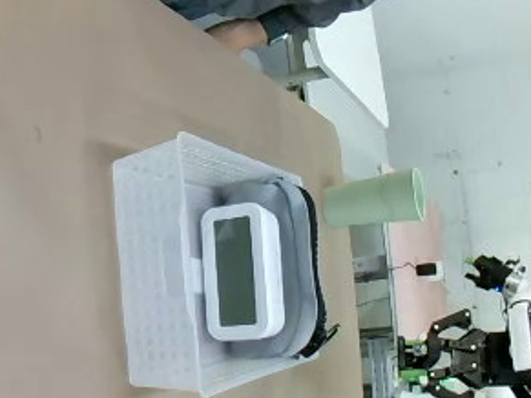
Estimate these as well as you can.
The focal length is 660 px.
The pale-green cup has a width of 2.8 in.
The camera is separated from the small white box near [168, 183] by 20.6 in.
